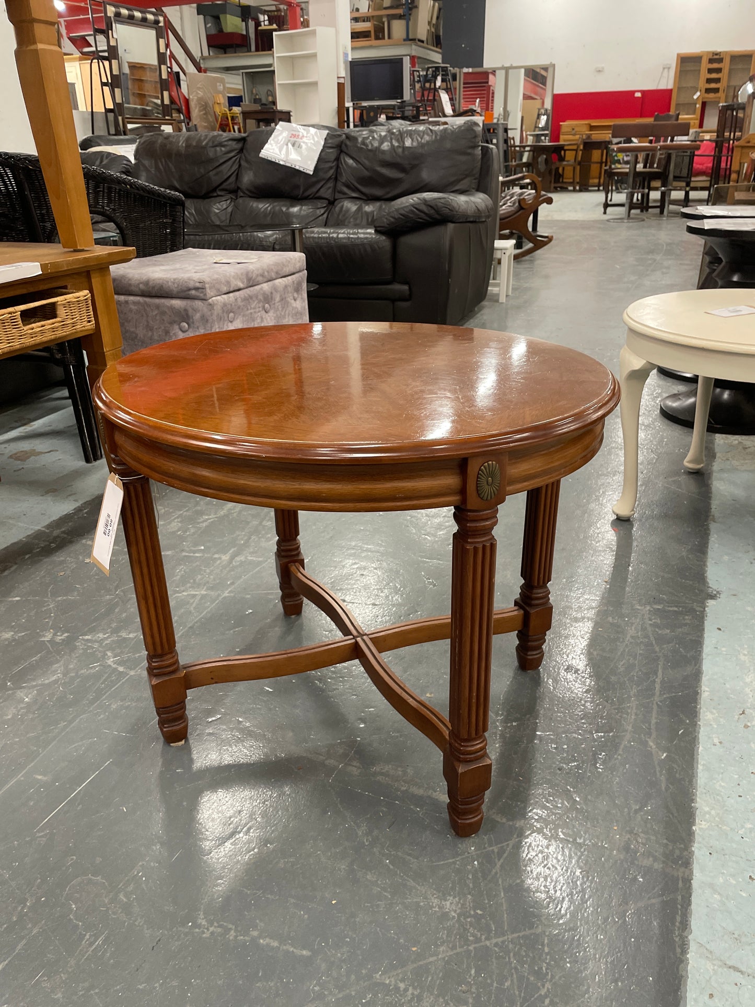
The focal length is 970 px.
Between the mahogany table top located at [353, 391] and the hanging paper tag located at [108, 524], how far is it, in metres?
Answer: 0.385 metres
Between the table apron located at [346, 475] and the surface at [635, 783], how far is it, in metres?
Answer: 0.718 metres
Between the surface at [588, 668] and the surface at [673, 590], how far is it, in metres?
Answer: 0.359 metres
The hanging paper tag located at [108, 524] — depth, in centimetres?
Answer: 132.8 centimetres
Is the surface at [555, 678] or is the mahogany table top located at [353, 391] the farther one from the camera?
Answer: the surface at [555, 678]
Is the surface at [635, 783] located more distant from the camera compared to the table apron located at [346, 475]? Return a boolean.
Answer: true
